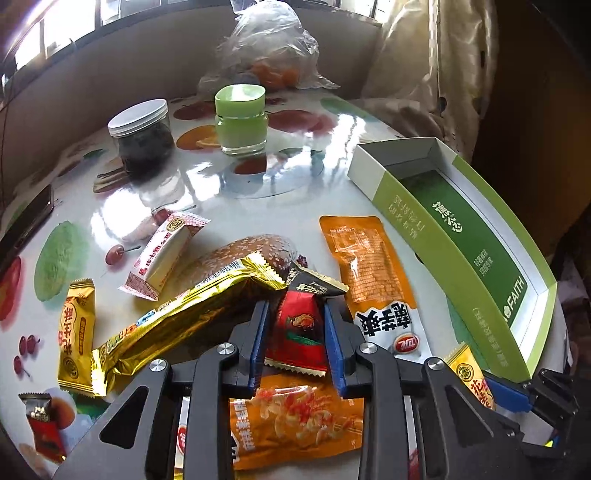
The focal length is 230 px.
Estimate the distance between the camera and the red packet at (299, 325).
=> ~107 mm
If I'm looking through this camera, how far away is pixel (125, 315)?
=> ~113 mm
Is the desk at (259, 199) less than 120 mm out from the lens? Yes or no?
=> No
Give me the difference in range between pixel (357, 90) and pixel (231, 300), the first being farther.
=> ~425 mm
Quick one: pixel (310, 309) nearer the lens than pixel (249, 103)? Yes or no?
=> Yes
